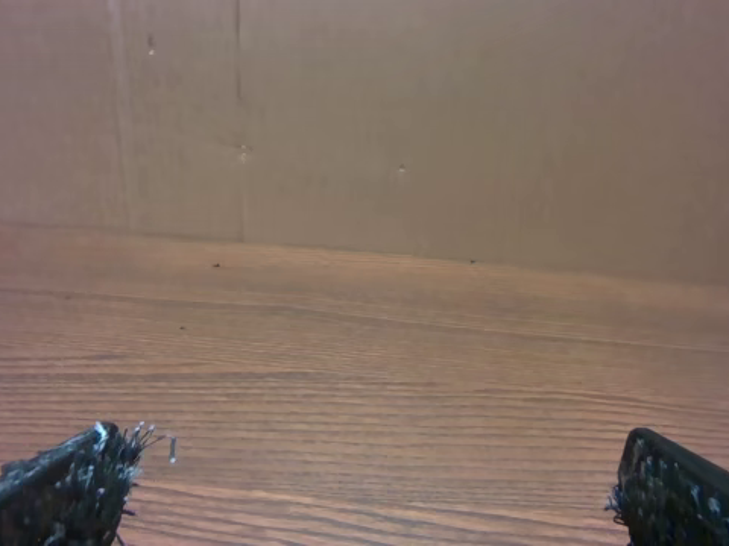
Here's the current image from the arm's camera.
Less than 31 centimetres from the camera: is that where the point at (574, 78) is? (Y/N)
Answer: N
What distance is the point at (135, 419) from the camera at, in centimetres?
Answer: around 34.9 centimetres
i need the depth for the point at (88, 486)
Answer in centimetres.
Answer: around 8.2 centimetres
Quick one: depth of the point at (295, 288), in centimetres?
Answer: around 53.2 centimetres
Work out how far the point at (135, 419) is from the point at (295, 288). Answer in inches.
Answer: around 8.6 inches
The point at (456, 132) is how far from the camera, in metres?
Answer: around 0.569 metres
